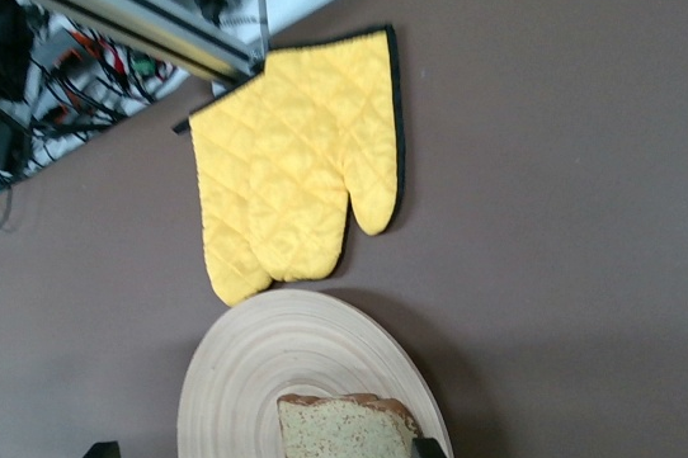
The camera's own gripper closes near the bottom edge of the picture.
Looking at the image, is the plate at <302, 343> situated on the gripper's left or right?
right

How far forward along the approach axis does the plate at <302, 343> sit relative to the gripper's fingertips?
11.1 in

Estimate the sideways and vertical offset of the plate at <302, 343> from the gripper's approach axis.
right: 0.7 in, down: 1.6 in

